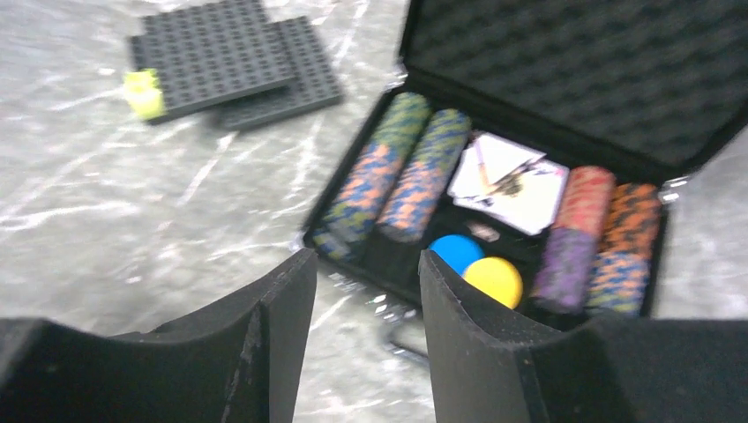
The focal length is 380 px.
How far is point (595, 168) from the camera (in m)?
0.36
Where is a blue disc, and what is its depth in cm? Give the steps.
Position in the image: (458, 250)
Edge pixels: (442, 237), (472, 262)
Span in pixels = √((472 − 442)² + (262 − 237)²) = 39 px
Actual span ≈ 3.5 cm
Distance = focal length × actual span / span in pixels = 380 × 3.5 / 39 = 34.1 cm
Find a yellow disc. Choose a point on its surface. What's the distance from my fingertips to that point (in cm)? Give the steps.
Where the fingertips would meet: pixel (366, 257), depth ≈ 14.9 cm
Yellow disc: pixel (491, 275), depth ≈ 33.5 cm
Forward = object depth − fingertip depth = 33.5 − 14.9 = 18.6 cm
Right of the fingertips ≈ 10.3 cm
Down from the fingertips ≈ 3.9 cm
Distance = √(forward² + right² + down²) = √(18.6² + 10.3² + 3.9²) = 21.6 cm
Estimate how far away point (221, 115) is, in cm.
39.5
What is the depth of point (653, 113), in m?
0.33
